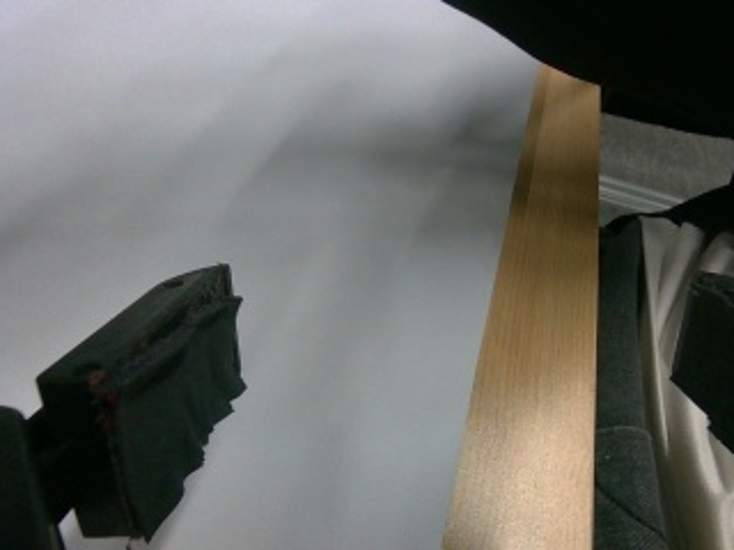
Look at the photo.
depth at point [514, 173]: 0.22 m
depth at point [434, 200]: 0.21 m
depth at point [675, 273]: 0.24 m
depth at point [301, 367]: 0.15 m
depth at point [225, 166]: 0.21 m
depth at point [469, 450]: 0.16 m
